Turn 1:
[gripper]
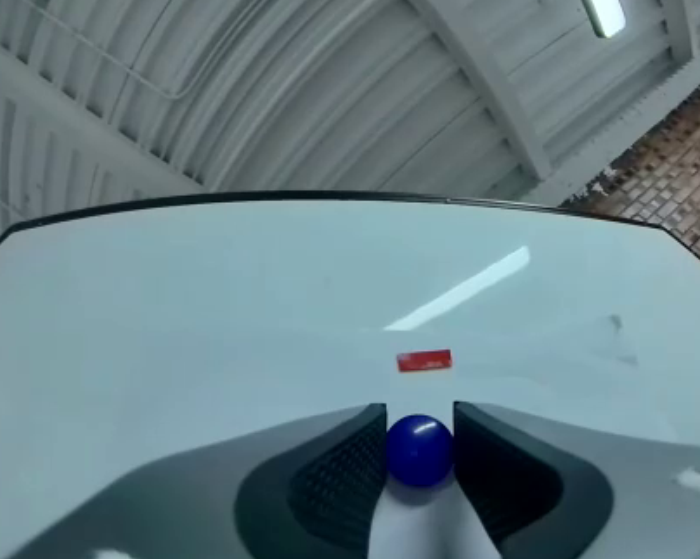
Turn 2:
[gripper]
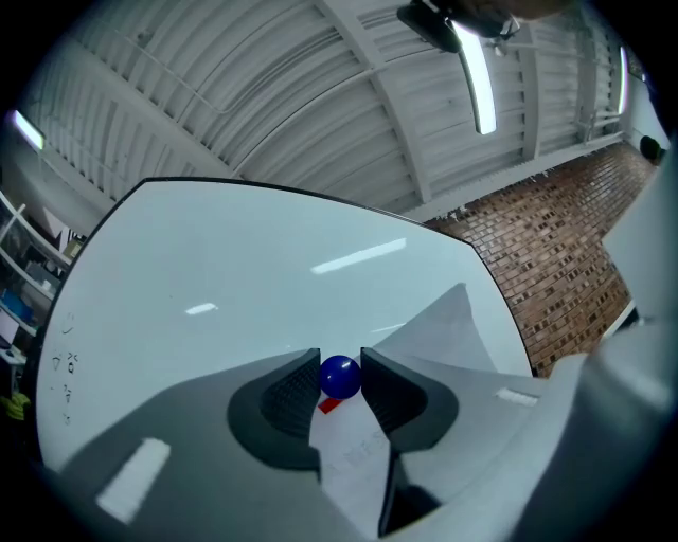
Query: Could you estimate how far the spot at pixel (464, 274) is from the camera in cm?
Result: roughly 39.9 centimetres
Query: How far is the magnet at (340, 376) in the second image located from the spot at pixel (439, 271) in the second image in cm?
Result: roughly 36.2 centimetres
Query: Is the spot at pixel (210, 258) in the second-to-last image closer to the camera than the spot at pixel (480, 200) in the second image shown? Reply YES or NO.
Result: YES
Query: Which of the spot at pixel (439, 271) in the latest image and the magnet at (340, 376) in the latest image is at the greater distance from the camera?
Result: the spot at pixel (439, 271) in the latest image
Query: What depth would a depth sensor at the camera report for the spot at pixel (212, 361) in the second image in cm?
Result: roughly 13.0 centimetres
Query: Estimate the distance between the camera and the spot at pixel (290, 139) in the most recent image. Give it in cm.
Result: roughly 108.6 centimetres
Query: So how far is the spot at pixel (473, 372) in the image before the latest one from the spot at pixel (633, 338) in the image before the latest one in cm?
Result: roughly 15.0 centimetres
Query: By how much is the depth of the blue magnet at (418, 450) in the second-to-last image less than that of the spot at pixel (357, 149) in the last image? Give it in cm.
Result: 112.8 centimetres
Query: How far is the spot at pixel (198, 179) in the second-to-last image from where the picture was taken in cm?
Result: roughly 137.9 centimetres
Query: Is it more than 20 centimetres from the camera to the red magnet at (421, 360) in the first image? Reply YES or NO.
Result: NO
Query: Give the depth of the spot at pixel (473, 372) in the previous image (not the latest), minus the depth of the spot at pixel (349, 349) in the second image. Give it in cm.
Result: -6.7 centimetres
